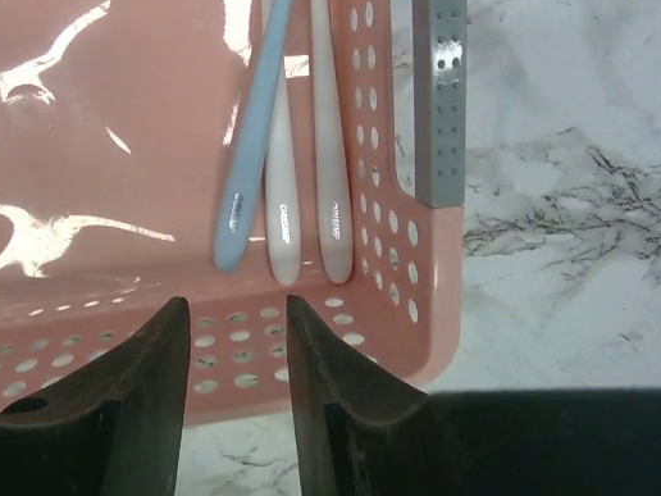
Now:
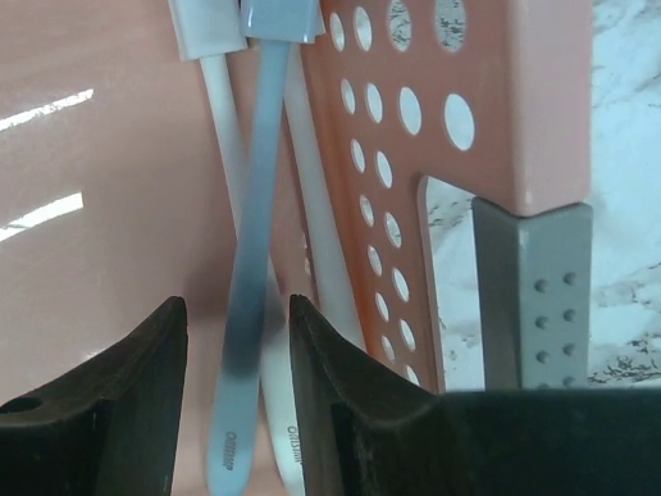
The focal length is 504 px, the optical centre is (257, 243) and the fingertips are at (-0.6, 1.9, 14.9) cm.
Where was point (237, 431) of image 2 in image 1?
[243, 194]
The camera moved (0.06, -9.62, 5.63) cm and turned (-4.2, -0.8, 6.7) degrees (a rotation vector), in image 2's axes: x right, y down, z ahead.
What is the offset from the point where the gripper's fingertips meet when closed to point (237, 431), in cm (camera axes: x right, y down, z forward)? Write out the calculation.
Same point in image 1: (243, 194)
Lens distortion: small
Corrected for the turn = (243, 194) rotated by (4.2, 0.8, -6.7) degrees = (242, 158)
Parallax in y = 158 − 431 = -273 px
Pixels from centre = 158 − 243 = -85 px
Depth = (focal length × move down − pixels from centre × move ahead) / parallax = (504 × (-9.62) − (-85) × 5.63) / (-273) = (-4848.48 − (-478.55)) / (-273) = -4369.93 / (-273) = 16.0 cm
Right of the camera = (x − centre x) × depth / focal length = (237 − 257) × 16.0 / 504 = -0.6 cm
Down from the camera = (y − centre y) × depth / focal length = (431 − 243) × 16.0 / 504 = 6.0 cm
Offset = (right, down, depth) − fingertips = (-0.6, 6.0, 16.0) − (-0.6, 1.9, 14.9) = (0.0, 4.1, 1.1) cm
Between the fingers? no
